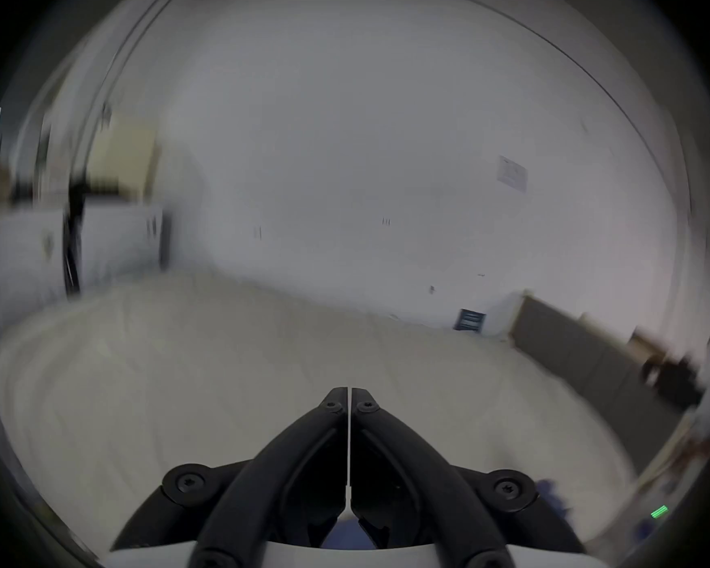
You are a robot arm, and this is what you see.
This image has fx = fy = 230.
How far does the camera sit from the point at [443, 113] (millimetres)? Roughly is fine. Format: JSON
Answer: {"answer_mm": 984}
Are the camera and the point at [473, 205] separated by more than 570mm? Format: JSON
Answer: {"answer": true}
Find the distance between the point at [298, 250] and the camera. Answer in millimetres. Roughly is fine. Format: JSON
Answer: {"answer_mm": 1161}
Tell me whether the point at [225, 282] is closer to the camera than the point at [411, 280]. Format: JSON
Answer: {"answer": true}
